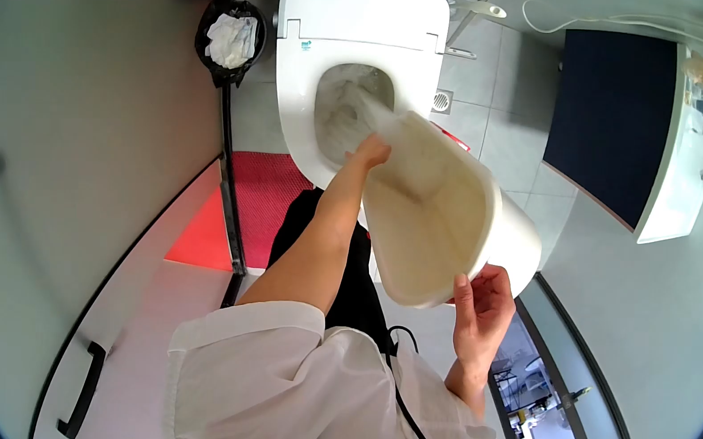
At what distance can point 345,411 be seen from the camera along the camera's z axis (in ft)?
0.606

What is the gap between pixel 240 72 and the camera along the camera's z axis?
0.672 meters

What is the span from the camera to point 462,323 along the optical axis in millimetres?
250

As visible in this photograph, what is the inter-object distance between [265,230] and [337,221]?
1.074 metres

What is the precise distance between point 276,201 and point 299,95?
71.2 cm

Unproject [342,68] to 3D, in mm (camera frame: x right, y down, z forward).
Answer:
(-25, -410, 672)

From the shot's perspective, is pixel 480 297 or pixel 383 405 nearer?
pixel 383 405

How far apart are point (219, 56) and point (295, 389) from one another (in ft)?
2.912

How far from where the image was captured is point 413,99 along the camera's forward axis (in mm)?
652

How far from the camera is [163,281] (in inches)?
26.40

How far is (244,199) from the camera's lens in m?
1.221

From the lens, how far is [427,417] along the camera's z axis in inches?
9.45

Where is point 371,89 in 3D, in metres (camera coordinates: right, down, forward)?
(0.058, -0.370, 0.721)

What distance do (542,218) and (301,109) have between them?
1.498m

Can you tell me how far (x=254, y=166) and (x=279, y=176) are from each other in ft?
0.405

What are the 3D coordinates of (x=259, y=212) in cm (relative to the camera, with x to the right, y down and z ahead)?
(-44.1, -2.9, 127.3)

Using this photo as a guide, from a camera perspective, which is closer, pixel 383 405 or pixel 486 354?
pixel 383 405

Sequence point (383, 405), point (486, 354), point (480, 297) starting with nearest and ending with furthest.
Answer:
point (383, 405)
point (486, 354)
point (480, 297)

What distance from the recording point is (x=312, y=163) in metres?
0.713

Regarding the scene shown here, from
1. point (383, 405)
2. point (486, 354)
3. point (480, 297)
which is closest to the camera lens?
point (383, 405)

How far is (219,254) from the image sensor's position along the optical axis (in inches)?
50.72

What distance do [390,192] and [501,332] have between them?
429 mm
